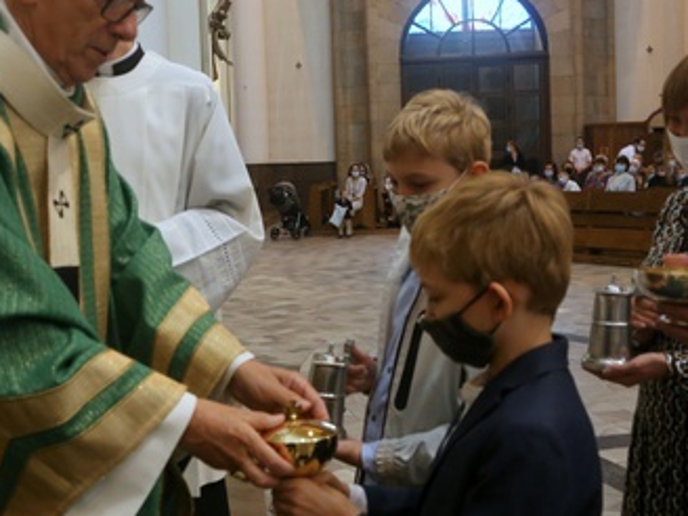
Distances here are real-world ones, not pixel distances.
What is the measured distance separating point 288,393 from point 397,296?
19.2 inches

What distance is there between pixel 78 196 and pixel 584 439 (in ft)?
3.28

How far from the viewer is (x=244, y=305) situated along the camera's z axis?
38.4 feet

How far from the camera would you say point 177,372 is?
7.12 ft

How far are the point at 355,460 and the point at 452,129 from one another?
761 millimetres

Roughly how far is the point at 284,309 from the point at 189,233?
8.11 metres

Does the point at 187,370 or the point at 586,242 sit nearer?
the point at 187,370

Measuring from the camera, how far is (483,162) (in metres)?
2.57

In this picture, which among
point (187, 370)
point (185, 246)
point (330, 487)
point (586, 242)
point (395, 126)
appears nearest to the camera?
point (330, 487)

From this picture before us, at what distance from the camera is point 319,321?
10.2 m

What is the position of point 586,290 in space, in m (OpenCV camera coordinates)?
(2.47, 0.33, 12.38)

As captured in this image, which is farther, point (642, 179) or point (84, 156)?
point (642, 179)

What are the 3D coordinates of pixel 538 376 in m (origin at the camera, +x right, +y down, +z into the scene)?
(0.29, 0.18, 1.81)

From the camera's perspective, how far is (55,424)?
173 centimetres

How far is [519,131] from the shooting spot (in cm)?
2230

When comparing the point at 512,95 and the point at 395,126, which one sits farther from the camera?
the point at 512,95

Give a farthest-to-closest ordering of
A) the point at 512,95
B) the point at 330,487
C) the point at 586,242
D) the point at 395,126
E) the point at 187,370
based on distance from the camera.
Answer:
the point at 512,95 → the point at 586,242 → the point at 395,126 → the point at 187,370 → the point at 330,487

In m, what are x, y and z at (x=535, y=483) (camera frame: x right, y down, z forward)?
(0.27, 0.31, 1.68)

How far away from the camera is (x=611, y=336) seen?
259cm

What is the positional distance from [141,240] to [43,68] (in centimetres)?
42

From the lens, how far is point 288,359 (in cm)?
822

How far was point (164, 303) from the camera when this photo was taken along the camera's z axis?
221 centimetres

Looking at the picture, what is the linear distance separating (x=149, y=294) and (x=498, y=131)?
67.3 feet
